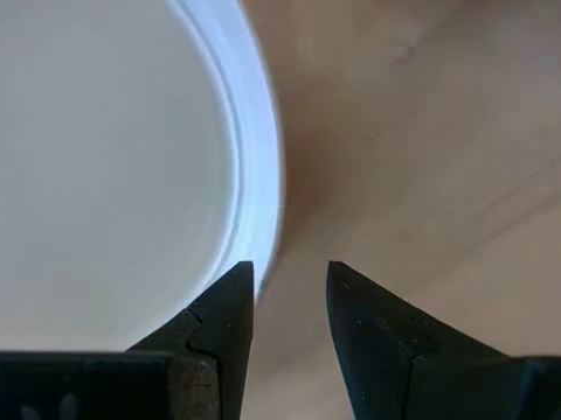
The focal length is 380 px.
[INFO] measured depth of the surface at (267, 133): 12.7 cm
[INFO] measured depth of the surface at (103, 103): 13.6 cm
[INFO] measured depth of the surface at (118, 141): 13.9 cm
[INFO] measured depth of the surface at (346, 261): 13.9 cm
